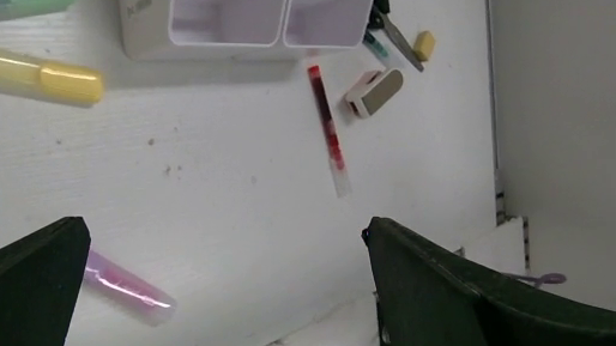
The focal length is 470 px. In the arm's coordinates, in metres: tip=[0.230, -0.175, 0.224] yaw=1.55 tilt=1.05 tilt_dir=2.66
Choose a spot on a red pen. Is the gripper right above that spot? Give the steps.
Red pen: pixel (315, 76)
Going straight down, the gripper lands at: (47, 201)
Error right in the picture: about 0.258 m
Error up in the picture: about 0.116 m
Picture right, in the arm's axes = (cos(yaw), sin(yaw)) = (cos(1.55), sin(1.55)) = (0.021, 1.000)
Picture up, in the arm's axes = (-sin(yaw), cos(yaw)) = (-1.000, 0.021)
Move = error right * picture right + error up * picture up = 0.258 * (0.021, 1.000) + 0.116 * (-1.000, 0.021) = (-0.111, 0.260) m
New position = tip + move = (0.230, -0.175) + (-0.111, 0.260) = (0.119, 0.085) m
Length of the move = sqrt((-0.111)^2 + 0.260^2) = 0.283 m
Lined up (within 0.02 m)? 0.283 >= 0.02, so no
